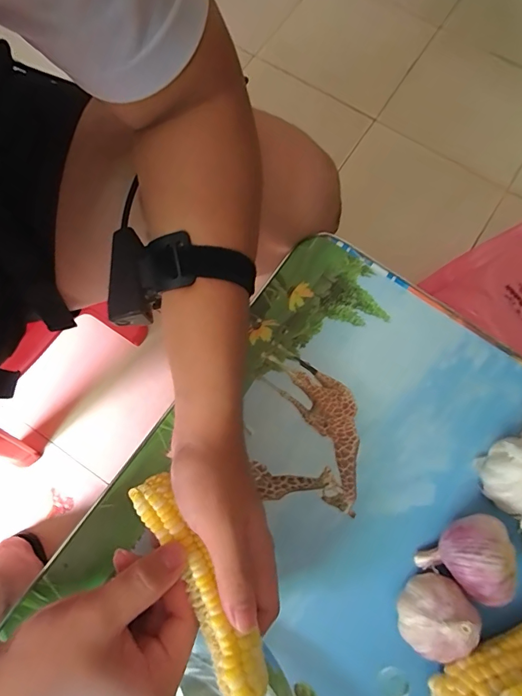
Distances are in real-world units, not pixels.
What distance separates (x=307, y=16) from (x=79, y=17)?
4.101ft

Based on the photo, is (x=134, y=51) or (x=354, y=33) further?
(x=354, y=33)

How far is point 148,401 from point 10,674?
2.113 feet

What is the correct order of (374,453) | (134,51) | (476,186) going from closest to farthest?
(134,51)
(374,453)
(476,186)

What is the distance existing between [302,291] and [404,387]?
0.114 meters

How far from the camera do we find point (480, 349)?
14.76 inches

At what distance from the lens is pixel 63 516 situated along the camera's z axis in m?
0.731

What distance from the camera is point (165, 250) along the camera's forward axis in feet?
0.916

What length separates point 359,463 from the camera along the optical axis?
1.102 feet

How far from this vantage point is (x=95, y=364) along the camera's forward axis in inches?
32.50

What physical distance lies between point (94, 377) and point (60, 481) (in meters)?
0.213

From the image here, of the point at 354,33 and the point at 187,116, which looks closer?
the point at 187,116

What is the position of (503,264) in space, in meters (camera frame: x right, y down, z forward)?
(0.369, -0.125, 0.716)

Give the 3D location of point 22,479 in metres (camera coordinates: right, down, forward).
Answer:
(-0.450, 0.249, 0.728)

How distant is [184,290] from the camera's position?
0.278 meters

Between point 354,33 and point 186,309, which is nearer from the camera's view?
point 186,309

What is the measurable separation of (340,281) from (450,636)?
267 mm

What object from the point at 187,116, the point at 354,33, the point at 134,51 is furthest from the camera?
the point at 354,33

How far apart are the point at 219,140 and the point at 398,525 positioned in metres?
0.303

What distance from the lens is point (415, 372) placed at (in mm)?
361

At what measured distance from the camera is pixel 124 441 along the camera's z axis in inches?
30.93

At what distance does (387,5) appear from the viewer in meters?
1.131

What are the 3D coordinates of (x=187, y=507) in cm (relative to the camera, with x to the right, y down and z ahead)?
(-4.3, 9.2, 23.1)
